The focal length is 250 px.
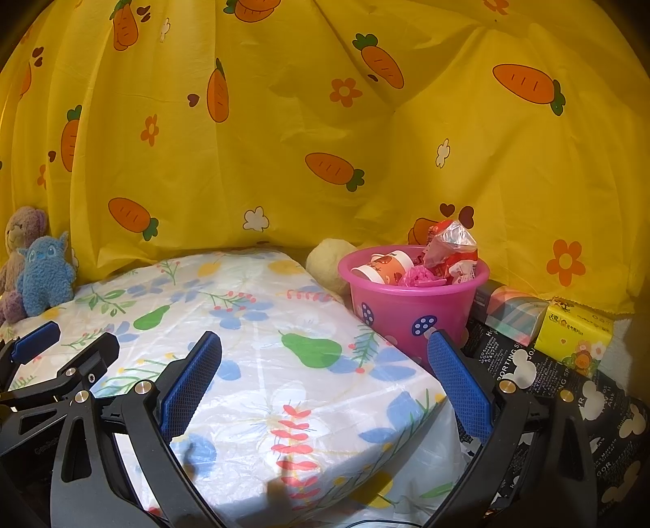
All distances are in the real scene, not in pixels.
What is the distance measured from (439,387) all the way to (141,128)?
0.797 m

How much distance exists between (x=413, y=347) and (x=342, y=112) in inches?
22.94

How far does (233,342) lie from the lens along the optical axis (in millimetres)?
318

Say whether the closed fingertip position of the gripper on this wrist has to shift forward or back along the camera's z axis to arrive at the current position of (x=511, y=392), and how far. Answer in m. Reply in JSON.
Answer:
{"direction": "back", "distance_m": 0.073}

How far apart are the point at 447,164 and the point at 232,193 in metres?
0.485

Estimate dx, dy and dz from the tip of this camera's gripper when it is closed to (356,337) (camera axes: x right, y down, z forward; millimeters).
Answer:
(44, 59, 194)

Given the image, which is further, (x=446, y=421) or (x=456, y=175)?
(x=456, y=175)

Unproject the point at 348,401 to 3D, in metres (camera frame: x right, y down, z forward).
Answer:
(0.026, 0.136, 0.226)

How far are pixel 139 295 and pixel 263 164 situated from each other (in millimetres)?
422

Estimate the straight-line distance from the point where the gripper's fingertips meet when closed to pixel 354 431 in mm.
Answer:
131

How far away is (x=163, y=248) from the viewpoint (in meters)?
0.567

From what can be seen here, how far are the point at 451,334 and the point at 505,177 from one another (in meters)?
0.329

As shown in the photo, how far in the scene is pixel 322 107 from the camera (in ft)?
1.853

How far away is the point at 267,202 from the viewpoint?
0.579 metres

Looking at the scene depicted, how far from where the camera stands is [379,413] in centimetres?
20.7

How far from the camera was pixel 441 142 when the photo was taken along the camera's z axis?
483 mm

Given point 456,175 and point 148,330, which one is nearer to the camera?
point 148,330

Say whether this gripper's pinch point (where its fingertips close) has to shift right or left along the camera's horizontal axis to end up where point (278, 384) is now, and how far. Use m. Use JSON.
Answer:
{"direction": "left", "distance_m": 0.049}

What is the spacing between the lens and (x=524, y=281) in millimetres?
380

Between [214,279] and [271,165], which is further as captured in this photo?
[271,165]

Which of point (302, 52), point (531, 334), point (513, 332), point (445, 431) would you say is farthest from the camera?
point (302, 52)

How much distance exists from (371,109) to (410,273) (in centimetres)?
49.5

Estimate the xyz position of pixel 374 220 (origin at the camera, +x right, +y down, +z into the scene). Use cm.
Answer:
(15.1, -13.2, 71.5)

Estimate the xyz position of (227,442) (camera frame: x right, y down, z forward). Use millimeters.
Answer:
(-85, 158, 172)

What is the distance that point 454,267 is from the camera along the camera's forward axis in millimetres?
324

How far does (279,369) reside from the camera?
0.273 m

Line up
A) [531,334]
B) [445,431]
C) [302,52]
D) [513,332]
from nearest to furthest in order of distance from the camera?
[445,431]
[531,334]
[513,332]
[302,52]
